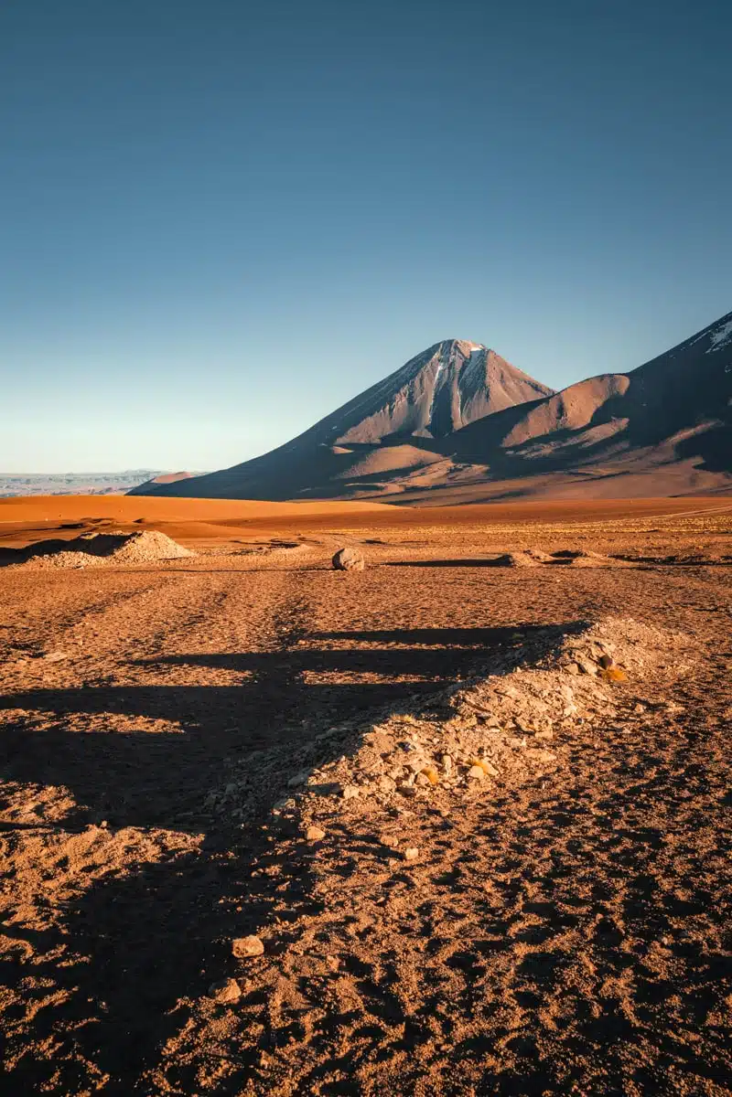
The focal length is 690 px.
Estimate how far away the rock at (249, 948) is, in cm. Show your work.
Edges: (231, 947), (264, 947)
Actual span: about 21.2 cm
Apparent span = 264 - 231 = 33 px
Depth = focal length * actual span / apparent span = 690 * 21.2 / 33 = 443.3 cm
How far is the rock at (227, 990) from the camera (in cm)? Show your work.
Edges: (208, 991), (241, 991)
Actual span: about 19.1 cm
Apparent span = 241 - 208 = 33 px
Depth = focal length * actual span / apparent span = 690 * 19.1 / 33 = 399.4 cm
